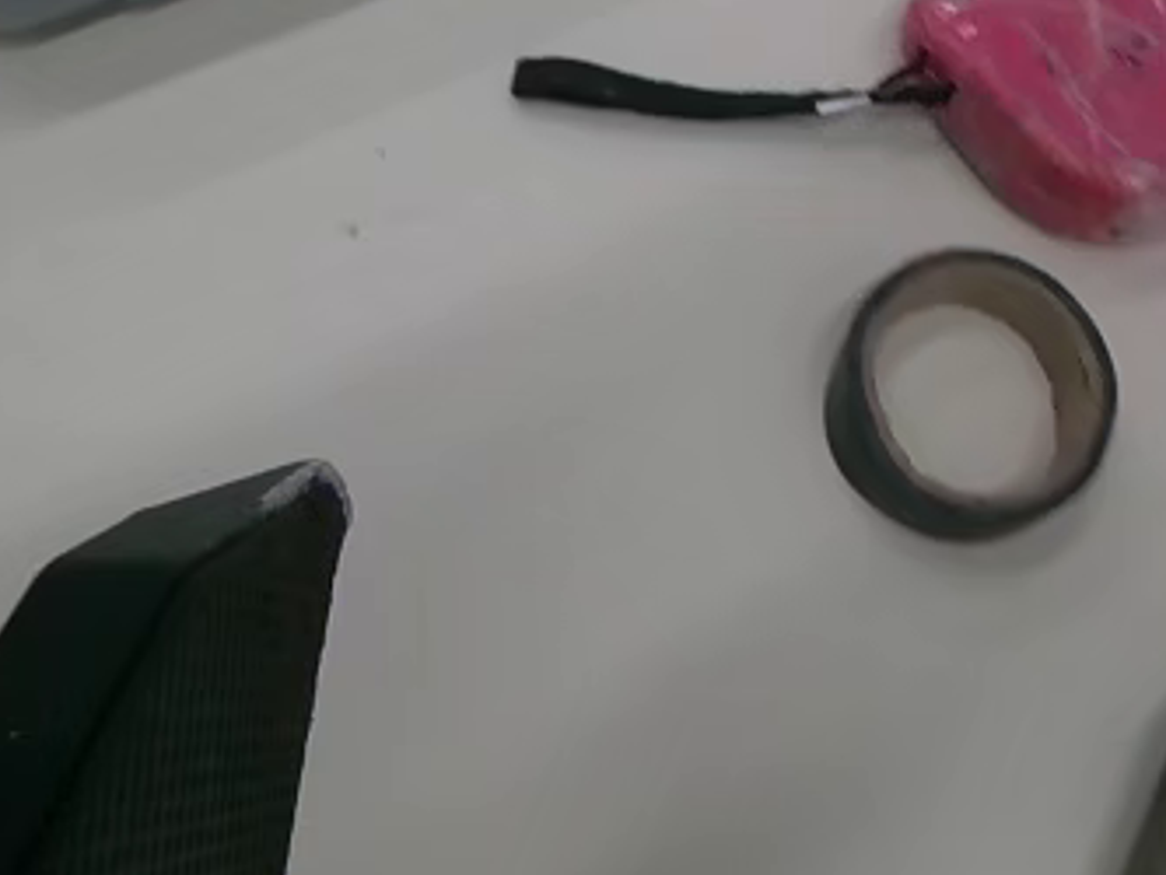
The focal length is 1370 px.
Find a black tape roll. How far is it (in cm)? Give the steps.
Location: (985, 285)
Opposite edges: (849, 337), (1097, 460)
Size in pixels = √((1097 - 849)² + (460 - 337)²) = 277 px
Physical size ≈ 3.9 cm
Distance from the camera = focal length · physical size / size in pixels = 1370 · 3.9 / 277 = 19.3 cm
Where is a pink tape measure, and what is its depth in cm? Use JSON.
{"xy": [1104, 50], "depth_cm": 21.1}
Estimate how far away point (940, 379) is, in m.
0.202
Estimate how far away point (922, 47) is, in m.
0.212
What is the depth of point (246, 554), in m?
0.081
